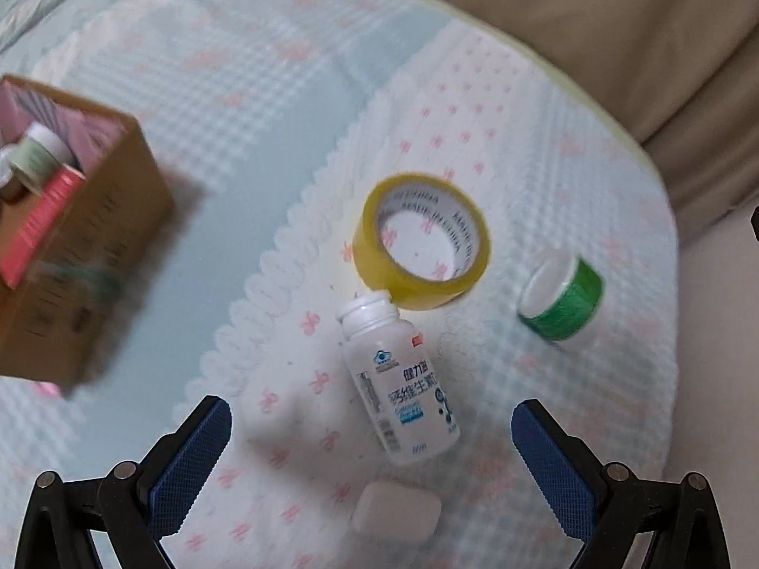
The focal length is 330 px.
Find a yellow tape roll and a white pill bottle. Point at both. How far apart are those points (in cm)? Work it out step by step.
Yellow tape roll: pixel (421, 241), depth ~ 24.8 cm
White pill bottle: pixel (400, 378), depth ~ 17.4 cm
Difference in the image plane ~ 9.1 cm
Depth difference = 24.8 - 17.4 = 7.4 cm
Total distance = sqrt(difference in the image plane**2 + depth difference**2) = sqrt(9.1**2 + 7.4**2) = 11.7 cm
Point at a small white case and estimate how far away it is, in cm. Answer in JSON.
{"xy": [397, 513], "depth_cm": 18.2}
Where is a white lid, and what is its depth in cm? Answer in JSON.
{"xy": [562, 294], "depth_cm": 20.2}
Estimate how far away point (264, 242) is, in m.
0.221
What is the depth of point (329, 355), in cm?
21.2
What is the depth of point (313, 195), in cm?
24.0
